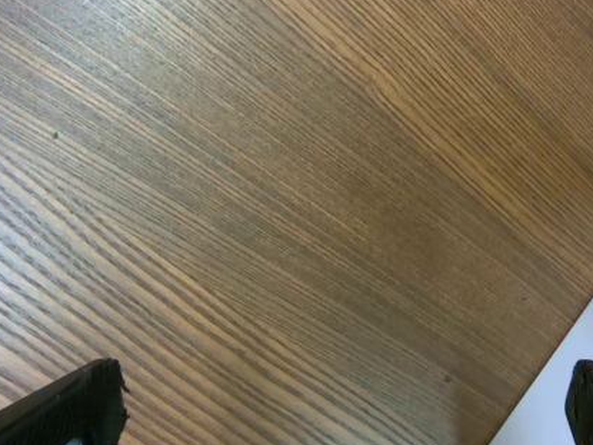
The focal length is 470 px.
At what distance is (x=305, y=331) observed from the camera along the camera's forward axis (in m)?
0.237

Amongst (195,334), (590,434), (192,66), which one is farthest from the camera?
(195,334)

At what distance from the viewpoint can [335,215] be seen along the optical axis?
227mm

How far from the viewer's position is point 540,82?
0.224 meters

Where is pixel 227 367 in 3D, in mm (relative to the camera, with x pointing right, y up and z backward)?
(-33, -72, -237)

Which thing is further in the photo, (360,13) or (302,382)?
(302,382)

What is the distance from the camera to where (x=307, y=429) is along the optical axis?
24.7cm

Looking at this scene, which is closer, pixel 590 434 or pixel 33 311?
pixel 590 434

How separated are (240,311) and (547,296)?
6.62 inches

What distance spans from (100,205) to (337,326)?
126 millimetres

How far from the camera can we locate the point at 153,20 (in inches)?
8.06

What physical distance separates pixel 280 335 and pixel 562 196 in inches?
6.56

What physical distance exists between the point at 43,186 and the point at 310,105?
12.2 cm

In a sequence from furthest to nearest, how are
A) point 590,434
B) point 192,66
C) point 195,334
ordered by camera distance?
1. point 195,334
2. point 192,66
3. point 590,434

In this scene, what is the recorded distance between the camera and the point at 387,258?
23.3cm

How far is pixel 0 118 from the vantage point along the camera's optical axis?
0.680 ft

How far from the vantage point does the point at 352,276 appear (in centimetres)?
23.4

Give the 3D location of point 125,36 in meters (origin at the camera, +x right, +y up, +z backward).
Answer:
(-0.072, 0.079, -0.205)

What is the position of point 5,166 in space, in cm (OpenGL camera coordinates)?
(-12.3, 2.4, -21.1)

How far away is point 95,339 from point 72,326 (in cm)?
1.2

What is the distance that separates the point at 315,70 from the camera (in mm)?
214

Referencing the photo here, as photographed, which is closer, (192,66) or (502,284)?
(192,66)

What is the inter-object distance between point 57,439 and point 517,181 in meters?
0.225
